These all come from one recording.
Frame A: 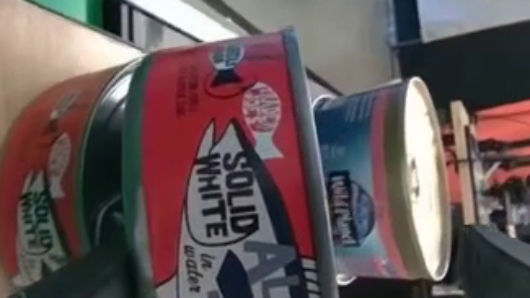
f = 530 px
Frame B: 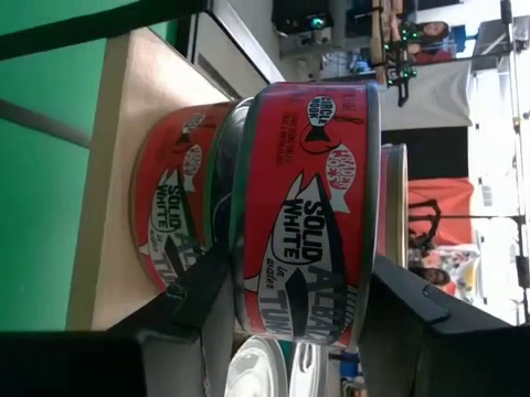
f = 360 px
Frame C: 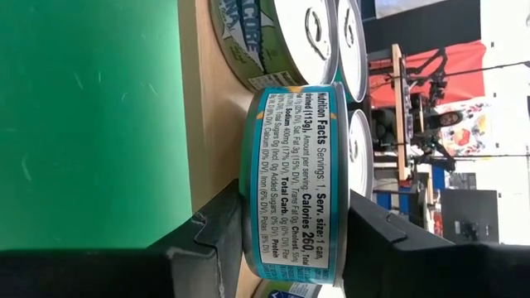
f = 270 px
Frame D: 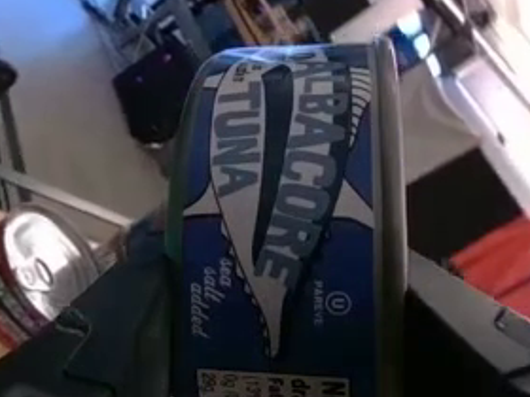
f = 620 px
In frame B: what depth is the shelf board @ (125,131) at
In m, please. approximately 0.120 m
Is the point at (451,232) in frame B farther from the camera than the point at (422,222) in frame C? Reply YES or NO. YES
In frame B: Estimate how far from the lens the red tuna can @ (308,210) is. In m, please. approximately 0.081 m
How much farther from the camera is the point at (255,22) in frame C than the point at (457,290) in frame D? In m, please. 0.026 m
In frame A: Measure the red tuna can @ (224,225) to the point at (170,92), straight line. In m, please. approximately 0.027 m
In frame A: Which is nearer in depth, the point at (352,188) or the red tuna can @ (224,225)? the red tuna can @ (224,225)
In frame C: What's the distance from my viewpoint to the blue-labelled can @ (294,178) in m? approximately 0.081 m
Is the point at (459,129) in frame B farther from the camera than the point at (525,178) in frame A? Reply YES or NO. YES
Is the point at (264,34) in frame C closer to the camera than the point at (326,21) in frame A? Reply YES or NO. YES
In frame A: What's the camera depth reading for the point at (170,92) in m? approximately 0.098 m
